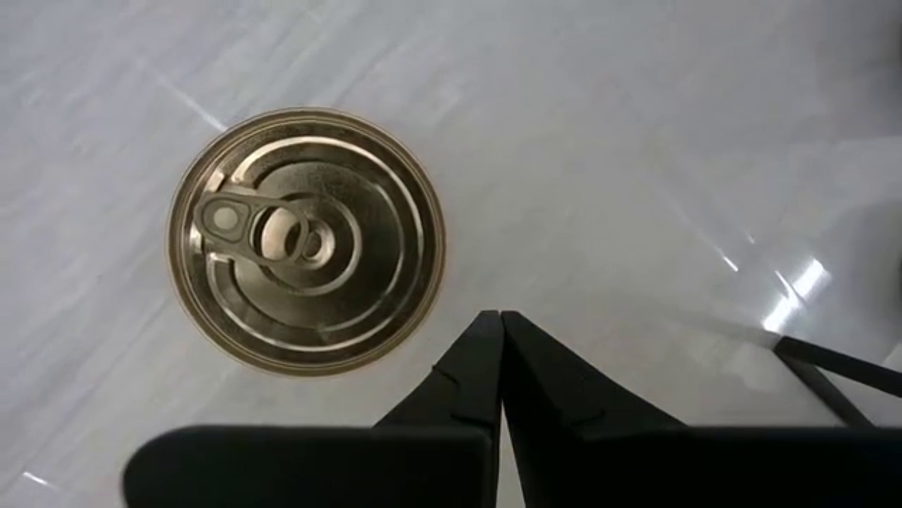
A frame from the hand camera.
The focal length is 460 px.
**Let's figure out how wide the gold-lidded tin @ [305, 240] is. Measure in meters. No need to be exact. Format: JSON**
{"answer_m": 0.08}

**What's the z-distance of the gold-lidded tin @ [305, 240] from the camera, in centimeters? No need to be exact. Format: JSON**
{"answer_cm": 15}

